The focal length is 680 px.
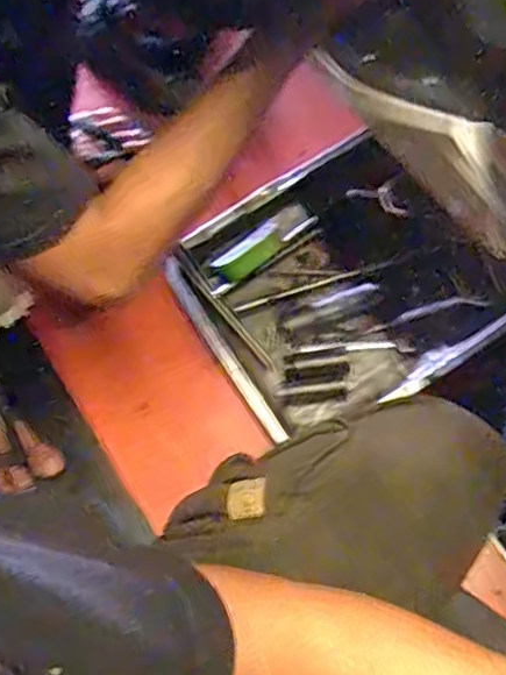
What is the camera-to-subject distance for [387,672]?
0.917ft

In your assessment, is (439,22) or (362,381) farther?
(362,381)

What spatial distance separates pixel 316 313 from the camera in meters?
0.79

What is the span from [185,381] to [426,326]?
0.939ft

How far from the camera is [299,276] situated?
2.632 feet

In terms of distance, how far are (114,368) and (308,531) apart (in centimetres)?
34.3

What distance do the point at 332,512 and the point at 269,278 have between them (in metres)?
0.35

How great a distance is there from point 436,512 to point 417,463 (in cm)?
4.4

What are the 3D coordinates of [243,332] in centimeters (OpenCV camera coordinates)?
(-0.8, -0.4, 77.9)

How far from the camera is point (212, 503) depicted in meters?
0.52

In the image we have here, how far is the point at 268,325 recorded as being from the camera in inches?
30.85

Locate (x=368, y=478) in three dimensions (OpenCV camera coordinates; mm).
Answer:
(93, 114, 532)

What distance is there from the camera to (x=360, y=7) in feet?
1.69

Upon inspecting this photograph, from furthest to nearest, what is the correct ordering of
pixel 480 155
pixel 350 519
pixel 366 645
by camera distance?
pixel 350 519, pixel 480 155, pixel 366 645

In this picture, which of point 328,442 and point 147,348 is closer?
point 328,442

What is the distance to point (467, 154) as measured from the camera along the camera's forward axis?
0.43 metres

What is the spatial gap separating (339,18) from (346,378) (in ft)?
1.26

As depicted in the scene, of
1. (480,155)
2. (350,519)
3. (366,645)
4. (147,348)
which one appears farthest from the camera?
(147,348)

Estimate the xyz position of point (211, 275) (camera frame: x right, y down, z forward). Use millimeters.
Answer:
(-46, -69, 791)

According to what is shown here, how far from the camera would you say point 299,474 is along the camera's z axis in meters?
0.52

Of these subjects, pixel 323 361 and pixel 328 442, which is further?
pixel 323 361

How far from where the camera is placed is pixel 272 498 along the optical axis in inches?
19.74

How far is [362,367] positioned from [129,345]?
261 millimetres
